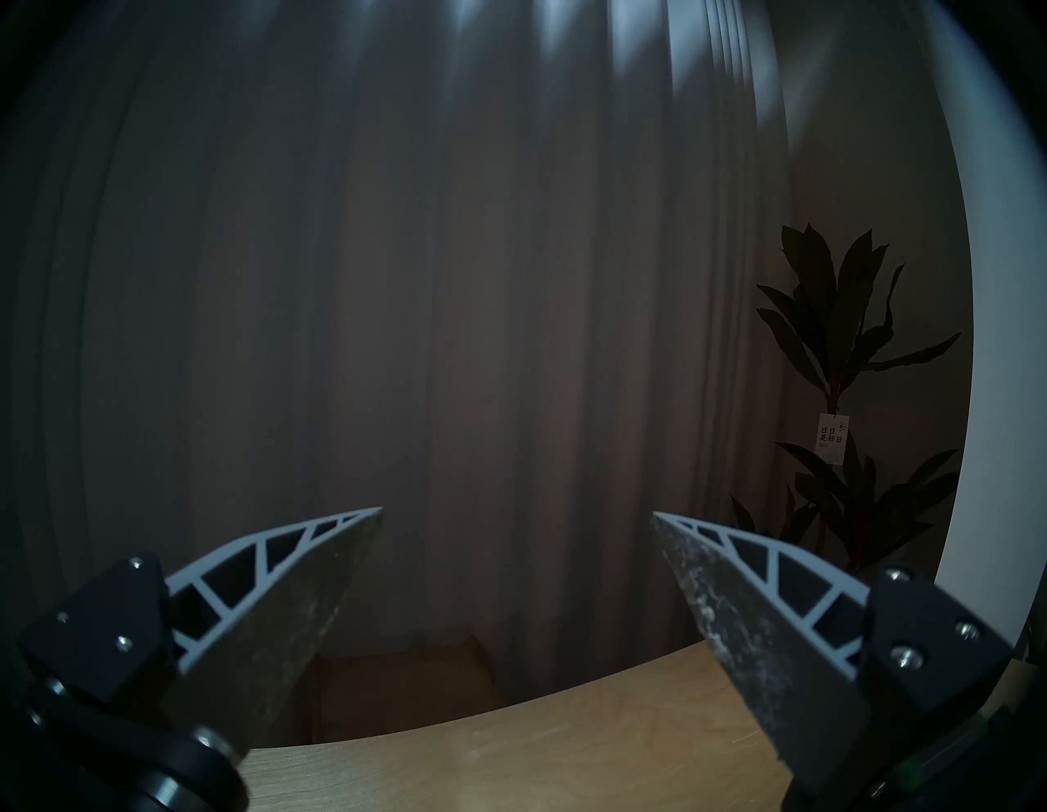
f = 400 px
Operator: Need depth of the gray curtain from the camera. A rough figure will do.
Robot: Roughly 86 cm
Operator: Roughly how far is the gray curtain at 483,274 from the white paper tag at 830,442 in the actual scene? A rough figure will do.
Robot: Roughly 96 cm
